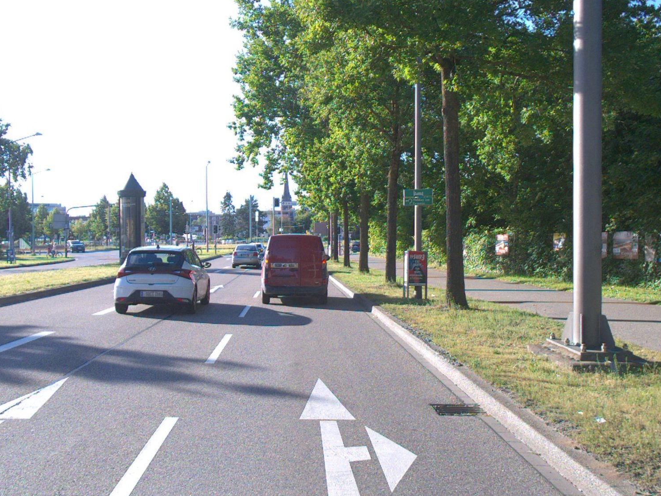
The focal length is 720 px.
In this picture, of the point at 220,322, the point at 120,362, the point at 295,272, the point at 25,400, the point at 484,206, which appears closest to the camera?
the point at 25,400

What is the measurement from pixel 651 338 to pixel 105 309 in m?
11.6

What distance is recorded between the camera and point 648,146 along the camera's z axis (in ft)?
61.7

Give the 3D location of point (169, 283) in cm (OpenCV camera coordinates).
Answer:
(-331, 70, 1466)

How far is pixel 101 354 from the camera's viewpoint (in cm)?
994

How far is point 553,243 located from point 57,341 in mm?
20793

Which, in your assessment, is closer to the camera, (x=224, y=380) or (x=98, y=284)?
(x=224, y=380)

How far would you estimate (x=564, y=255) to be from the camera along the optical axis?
26.8 meters

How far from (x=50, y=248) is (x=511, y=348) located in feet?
243

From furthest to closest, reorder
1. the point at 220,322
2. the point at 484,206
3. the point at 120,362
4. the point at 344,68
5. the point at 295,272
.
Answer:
the point at 484,206
the point at 295,272
the point at 220,322
the point at 344,68
the point at 120,362

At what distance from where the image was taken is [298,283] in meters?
18.0

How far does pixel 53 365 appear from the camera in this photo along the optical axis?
890cm

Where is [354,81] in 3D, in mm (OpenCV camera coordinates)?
(404, -2746, 12442)

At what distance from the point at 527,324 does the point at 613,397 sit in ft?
19.5

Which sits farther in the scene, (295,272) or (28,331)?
(295,272)

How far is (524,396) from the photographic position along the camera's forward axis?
674cm

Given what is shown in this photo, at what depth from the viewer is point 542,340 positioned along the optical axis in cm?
1050

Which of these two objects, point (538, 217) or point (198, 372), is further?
point (538, 217)

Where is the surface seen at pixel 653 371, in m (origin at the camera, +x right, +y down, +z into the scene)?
(3.62, 1.31, 8.20)

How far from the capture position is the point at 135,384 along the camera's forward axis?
781 centimetres

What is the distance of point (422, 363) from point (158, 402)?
12.8 feet

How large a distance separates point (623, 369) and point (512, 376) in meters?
1.50

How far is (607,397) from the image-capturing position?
6561mm
